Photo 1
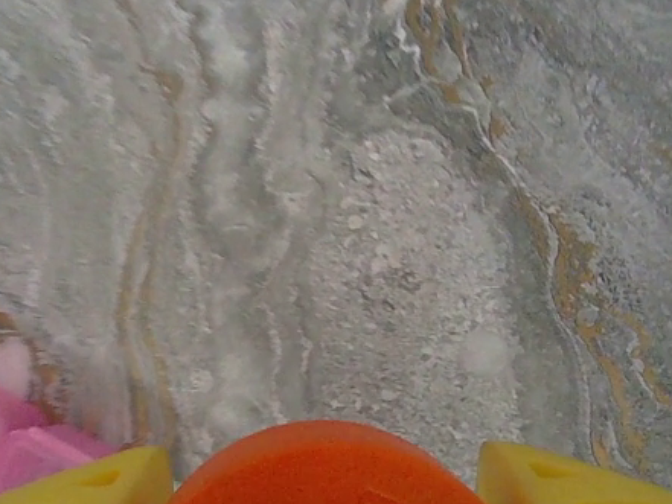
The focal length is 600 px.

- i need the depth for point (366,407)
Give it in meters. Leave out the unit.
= 0.153
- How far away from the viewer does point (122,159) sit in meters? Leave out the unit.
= 0.164
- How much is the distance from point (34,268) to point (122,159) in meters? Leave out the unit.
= 0.038
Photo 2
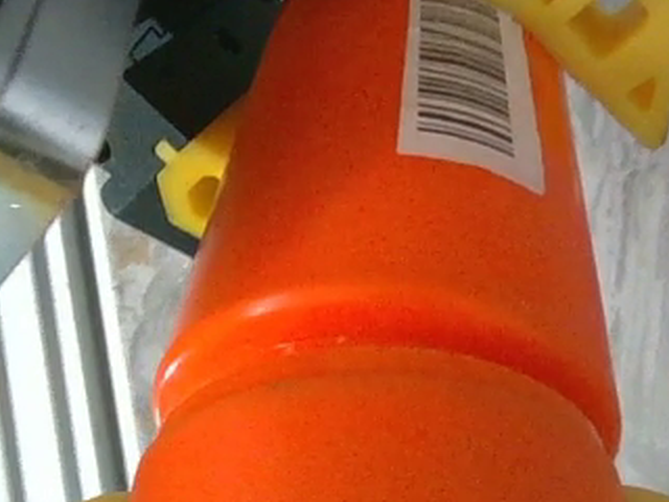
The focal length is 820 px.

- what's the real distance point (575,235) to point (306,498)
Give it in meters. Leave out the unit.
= 0.048
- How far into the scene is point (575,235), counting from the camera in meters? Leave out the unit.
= 0.095
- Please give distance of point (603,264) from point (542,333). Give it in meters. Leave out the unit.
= 0.235
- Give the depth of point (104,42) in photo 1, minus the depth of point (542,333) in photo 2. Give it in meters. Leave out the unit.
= 0.090
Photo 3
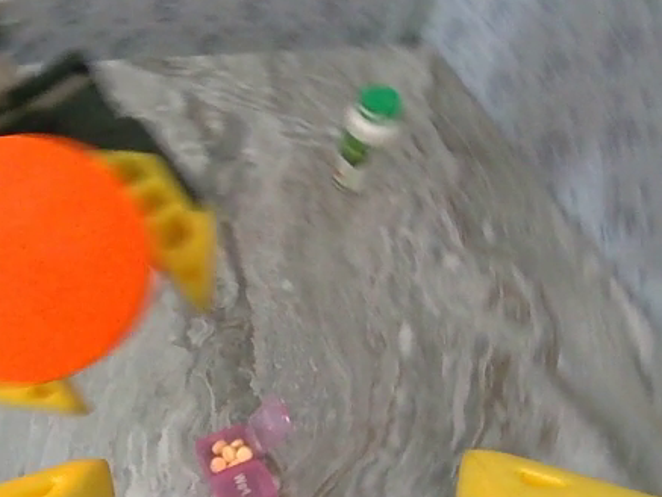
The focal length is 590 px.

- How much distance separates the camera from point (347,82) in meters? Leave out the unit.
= 0.760
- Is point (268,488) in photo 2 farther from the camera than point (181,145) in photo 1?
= no
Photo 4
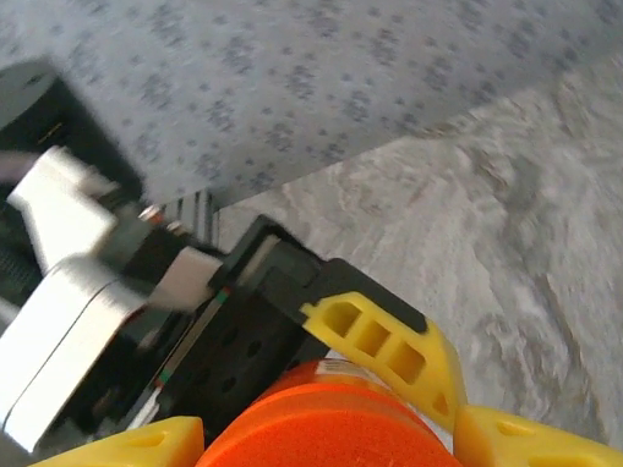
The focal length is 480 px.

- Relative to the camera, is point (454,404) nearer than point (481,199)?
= yes
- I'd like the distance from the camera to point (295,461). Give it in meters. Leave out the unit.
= 0.061
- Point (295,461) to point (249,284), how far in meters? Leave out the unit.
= 0.109
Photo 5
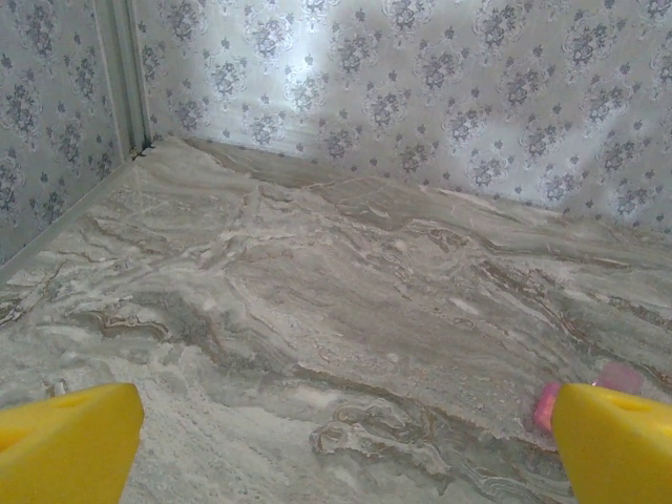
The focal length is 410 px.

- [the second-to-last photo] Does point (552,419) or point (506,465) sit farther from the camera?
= point (552,419)
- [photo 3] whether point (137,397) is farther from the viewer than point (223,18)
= no
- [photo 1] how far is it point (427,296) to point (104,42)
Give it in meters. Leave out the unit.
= 0.117
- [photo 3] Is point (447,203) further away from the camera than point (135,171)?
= yes
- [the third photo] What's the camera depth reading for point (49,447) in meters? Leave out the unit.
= 0.393
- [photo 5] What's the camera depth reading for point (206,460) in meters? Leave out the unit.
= 0.280
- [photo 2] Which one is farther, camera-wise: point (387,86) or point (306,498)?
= point (387,86)
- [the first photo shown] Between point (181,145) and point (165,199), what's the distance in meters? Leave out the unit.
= 0.016
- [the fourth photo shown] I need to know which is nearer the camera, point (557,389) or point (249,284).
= point (249,284)
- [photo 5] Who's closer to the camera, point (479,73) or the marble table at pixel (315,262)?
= marble table at pixel (315,262)
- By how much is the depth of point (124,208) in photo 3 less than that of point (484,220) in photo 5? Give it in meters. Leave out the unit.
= 0.471
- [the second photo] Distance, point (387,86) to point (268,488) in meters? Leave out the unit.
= 0.053
